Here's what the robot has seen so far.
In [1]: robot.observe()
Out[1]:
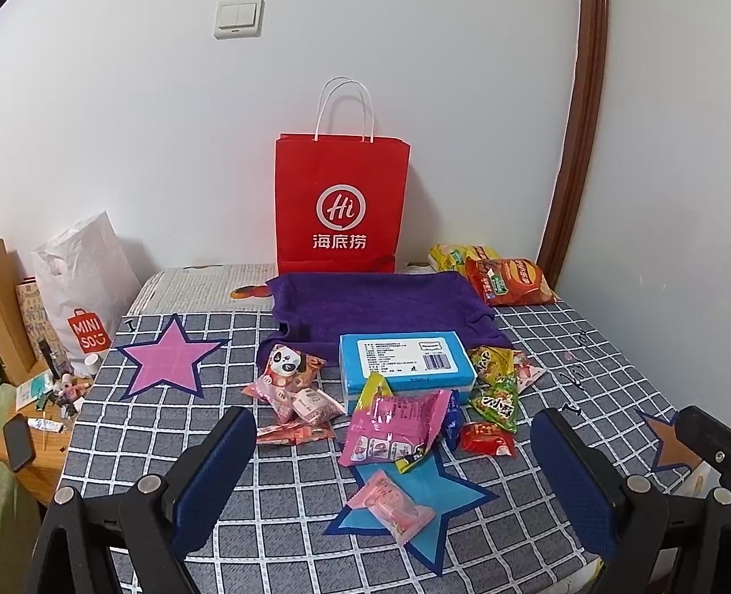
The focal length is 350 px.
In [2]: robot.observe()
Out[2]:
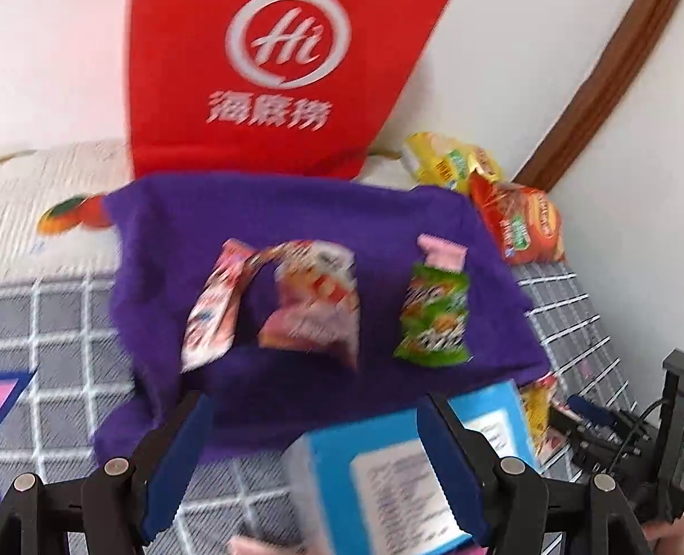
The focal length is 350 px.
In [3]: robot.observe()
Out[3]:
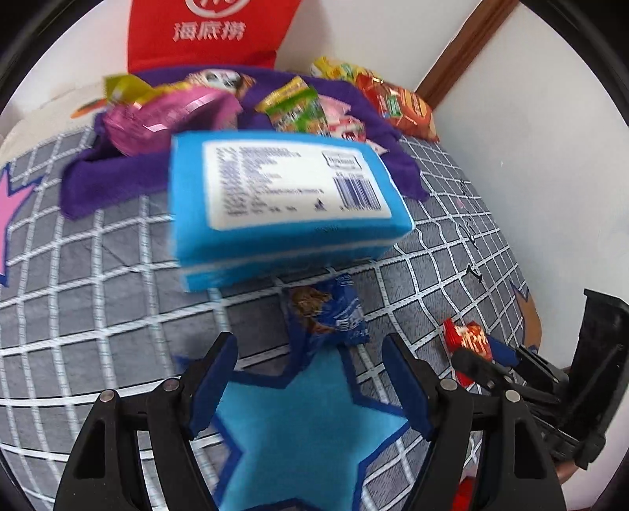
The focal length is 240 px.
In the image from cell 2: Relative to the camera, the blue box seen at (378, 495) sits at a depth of 0.14 metres.
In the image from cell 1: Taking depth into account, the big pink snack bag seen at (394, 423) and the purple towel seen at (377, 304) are 0.30 metres apart.
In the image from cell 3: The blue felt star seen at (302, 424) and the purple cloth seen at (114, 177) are 0.21 metres apart.
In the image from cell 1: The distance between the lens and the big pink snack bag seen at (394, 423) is 0.33 metres.
